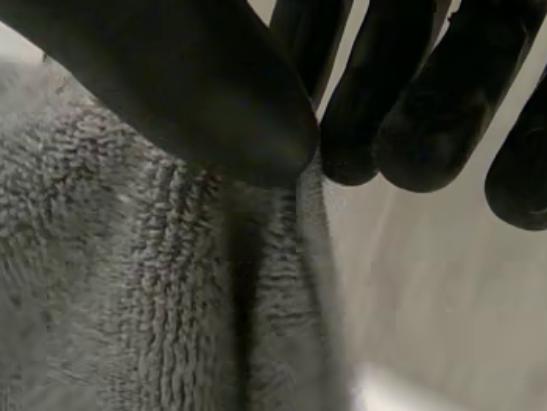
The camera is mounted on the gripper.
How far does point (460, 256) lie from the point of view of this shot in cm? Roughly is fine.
60 cm

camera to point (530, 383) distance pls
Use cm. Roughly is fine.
56 cm

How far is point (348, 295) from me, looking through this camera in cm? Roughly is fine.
67 cm

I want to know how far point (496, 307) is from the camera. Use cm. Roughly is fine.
58 cm

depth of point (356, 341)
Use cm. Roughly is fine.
66 cm

